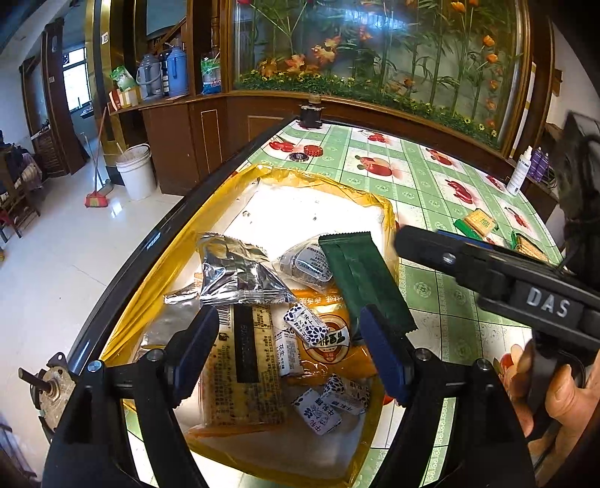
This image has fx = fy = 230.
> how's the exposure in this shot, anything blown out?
Mostly well lit, but the window at the far left and the white inside of the tray look washed out.
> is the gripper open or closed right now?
It's open, with a clear gap between the two fingers.
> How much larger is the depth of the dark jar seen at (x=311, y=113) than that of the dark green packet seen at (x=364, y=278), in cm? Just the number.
36.8
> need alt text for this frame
A gripper held over a yellow-edged tray of assorted food packets on a table with a green and white checked cover.
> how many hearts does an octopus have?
An octopus has three hearts.
